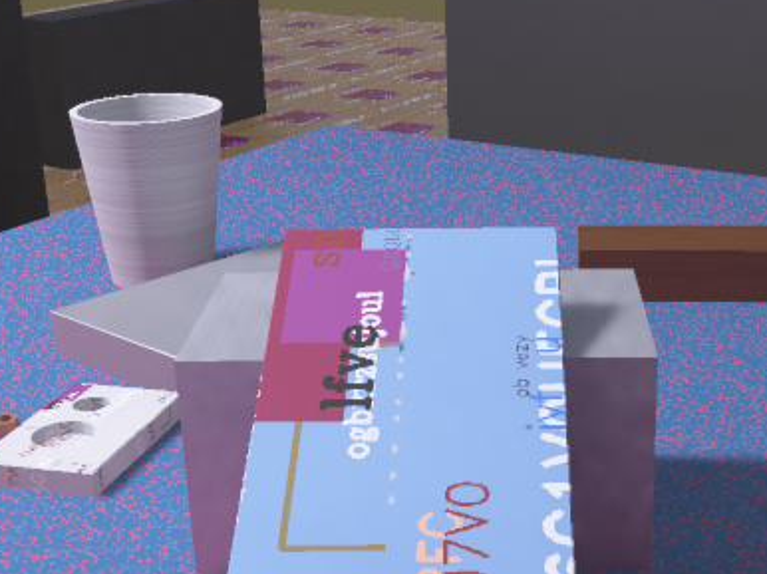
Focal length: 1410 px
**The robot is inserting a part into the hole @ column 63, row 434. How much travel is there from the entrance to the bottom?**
0.2 in

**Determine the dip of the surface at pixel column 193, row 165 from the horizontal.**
83°

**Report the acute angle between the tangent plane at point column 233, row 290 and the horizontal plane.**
0°

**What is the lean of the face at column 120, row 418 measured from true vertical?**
90°

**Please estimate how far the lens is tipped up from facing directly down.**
71°

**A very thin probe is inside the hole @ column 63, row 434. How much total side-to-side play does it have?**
0.8 in

